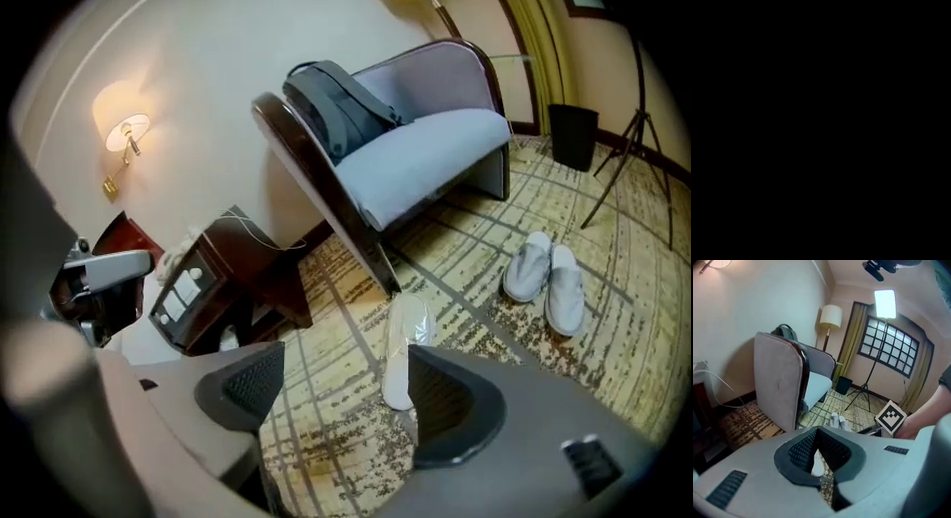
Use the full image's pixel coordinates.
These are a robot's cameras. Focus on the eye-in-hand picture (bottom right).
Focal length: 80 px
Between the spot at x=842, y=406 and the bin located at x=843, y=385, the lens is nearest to the spot at x=842, y=406.
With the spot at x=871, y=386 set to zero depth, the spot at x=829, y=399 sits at -76.9 centimetres.
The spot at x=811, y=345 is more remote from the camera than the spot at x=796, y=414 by 107.9 centimetres.
